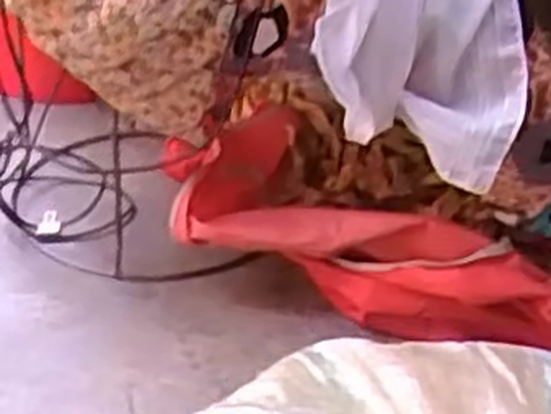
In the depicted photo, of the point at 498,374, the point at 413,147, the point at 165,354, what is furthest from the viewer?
the point at 413,147

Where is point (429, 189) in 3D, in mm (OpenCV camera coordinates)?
(176, -20, 1179)

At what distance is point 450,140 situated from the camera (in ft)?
3.200

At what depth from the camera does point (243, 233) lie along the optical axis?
3.545ft

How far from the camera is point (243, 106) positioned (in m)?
1.273

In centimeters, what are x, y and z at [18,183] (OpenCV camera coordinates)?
(-30.9, -2.9, 128.9)

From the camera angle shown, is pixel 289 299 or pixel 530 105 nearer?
pixel 530 105

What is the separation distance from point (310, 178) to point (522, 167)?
0.917 feet

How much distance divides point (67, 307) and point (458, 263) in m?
0.413

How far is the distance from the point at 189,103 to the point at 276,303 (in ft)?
0.832

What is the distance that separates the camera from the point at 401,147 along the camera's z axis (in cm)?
118.5

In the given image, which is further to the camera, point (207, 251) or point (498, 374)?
point (207, 251)

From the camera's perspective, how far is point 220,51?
96.1 cm

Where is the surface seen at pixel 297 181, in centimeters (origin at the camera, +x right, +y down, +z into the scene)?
(2.6, -3.0, 121.4)

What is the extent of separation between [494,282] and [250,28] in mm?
354

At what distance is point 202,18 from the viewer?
37.29 inches

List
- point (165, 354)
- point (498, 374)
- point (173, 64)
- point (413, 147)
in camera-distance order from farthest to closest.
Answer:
point (413, 147) → point (165, 354) → point (173, 64) → point (498, 374)

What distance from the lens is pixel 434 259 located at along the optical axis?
1.056 meters

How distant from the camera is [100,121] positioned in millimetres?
1423

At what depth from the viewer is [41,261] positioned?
1203 mm

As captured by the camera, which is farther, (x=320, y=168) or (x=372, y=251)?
(x=320, y=168)

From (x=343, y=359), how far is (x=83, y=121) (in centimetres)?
94.0

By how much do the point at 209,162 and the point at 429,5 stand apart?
0.314 meters
